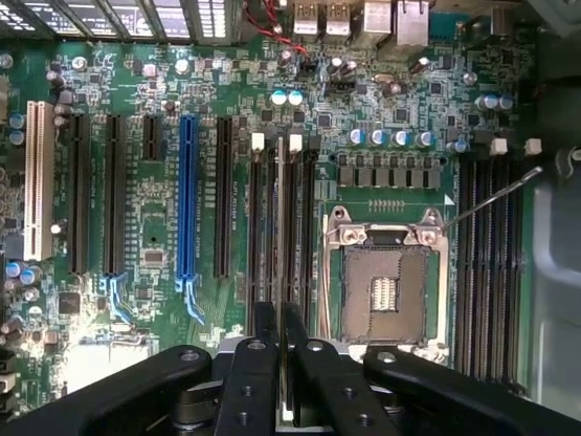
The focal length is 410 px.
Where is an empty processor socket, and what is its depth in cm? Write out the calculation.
Location: (383, 284)
Endpoints: (344, 295), (424, 295)
Size in the image = 424 - 344 = 80 px
True size ≈ 4.8 cm
Distance = focal length * true size / size in the image = 410 * 4.8 / 80 = 24.6 cm
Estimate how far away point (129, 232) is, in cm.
23.6
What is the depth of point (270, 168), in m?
0.23
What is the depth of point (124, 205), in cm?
23.4
